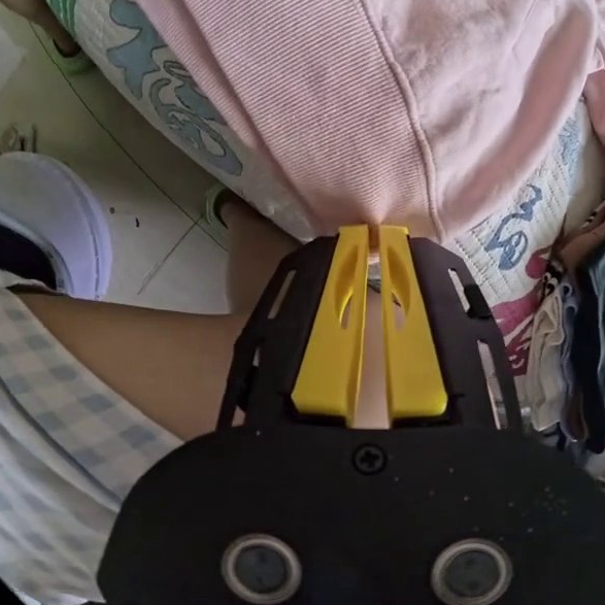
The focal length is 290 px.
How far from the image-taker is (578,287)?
200mm

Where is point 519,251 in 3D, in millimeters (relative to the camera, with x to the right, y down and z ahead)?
(186, -36, 202)

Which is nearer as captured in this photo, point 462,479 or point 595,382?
point 462,479

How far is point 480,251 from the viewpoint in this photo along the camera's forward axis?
19.3 cm

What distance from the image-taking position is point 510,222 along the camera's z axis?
0.613 feet

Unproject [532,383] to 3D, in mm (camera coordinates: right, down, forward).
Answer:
(295, 128, 309)

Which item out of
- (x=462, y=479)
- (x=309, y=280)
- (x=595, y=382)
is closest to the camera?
(x=462, y=479)

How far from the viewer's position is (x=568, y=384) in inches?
10.73

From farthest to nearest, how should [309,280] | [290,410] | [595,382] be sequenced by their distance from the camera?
[595,382] > [309,280] > [290,410]

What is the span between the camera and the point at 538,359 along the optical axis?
276 millimetres

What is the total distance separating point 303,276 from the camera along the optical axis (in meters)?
0.10

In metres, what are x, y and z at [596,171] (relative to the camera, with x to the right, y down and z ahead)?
(0.378, -0.153, 0.220)

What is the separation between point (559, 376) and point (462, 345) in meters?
0.36

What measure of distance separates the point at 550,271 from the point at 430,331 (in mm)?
277

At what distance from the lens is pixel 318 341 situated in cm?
7.8

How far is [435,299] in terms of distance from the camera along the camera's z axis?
79 mm

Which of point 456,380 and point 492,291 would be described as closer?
point 456,380

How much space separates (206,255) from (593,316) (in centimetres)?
70.3

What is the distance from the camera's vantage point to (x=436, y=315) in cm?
7.6

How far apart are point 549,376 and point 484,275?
0.22 m

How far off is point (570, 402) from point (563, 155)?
0.32m

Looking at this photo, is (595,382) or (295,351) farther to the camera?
(595,382)
